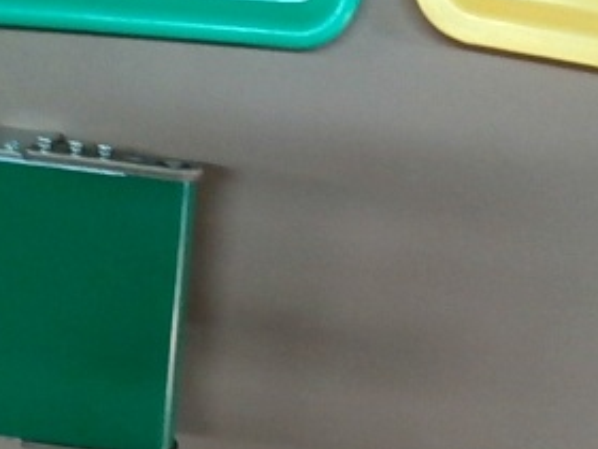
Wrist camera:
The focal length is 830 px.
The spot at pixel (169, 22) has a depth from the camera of 0.423 meters.
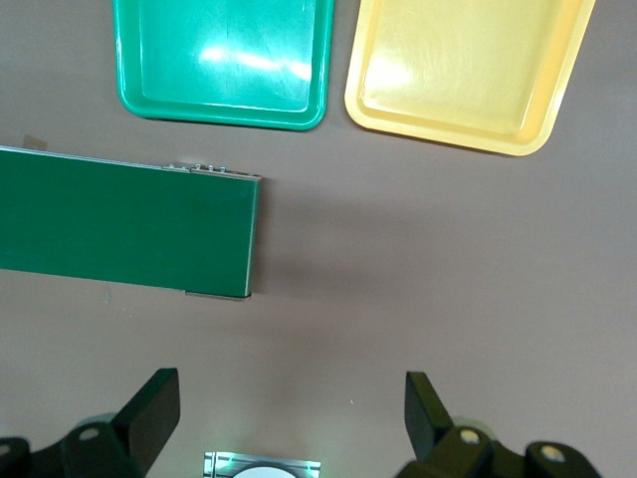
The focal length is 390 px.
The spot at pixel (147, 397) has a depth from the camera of 0.126 meters.
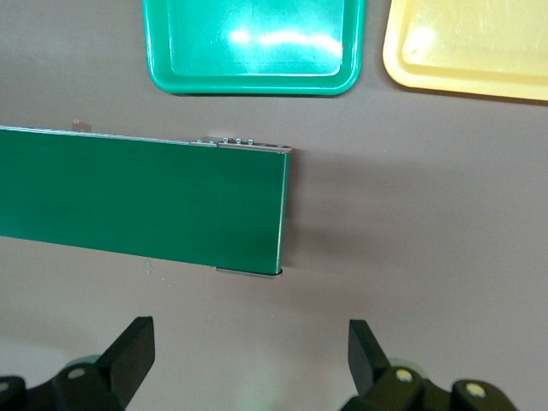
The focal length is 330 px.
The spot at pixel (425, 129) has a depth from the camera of 0.394 meters.
